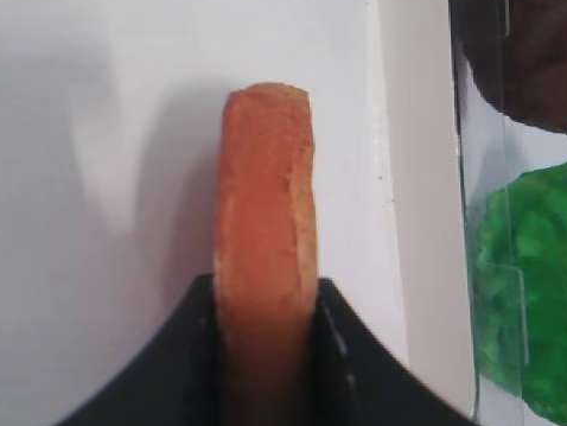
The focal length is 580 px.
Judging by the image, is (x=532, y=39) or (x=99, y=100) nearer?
(x=99, y=100)

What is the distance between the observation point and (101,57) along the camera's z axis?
0.147m

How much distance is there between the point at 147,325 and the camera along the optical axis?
164 mm

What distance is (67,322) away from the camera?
0.495 ft

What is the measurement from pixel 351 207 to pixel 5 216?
11.0cm

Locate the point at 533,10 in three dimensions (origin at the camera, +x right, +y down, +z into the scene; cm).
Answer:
(8.4, -6.8, 19.5)

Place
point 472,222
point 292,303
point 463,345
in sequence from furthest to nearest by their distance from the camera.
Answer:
point 472,222 > point 463,345 > point 292,303

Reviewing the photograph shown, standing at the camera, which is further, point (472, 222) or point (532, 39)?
point (472, 222)

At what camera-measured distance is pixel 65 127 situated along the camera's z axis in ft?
0.473

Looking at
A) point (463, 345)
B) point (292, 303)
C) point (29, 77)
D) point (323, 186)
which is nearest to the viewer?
point (292, 303)

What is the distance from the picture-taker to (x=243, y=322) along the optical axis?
92 mm

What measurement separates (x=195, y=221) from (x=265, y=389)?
0.268 feet

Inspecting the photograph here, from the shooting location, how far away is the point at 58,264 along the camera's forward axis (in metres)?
0.148

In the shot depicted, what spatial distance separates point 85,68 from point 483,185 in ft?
0.536

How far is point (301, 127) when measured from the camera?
0.103 m

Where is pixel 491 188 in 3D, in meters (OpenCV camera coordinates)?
(0.085, -0.010, 0.242)

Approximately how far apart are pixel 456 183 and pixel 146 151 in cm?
10.8

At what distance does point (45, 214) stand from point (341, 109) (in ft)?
0.325

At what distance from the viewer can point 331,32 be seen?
0.614 ft

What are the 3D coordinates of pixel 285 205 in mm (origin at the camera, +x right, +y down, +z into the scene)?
(0, -1, 93)

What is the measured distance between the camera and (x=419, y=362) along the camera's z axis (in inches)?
8.91

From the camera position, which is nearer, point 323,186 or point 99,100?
point 99,100
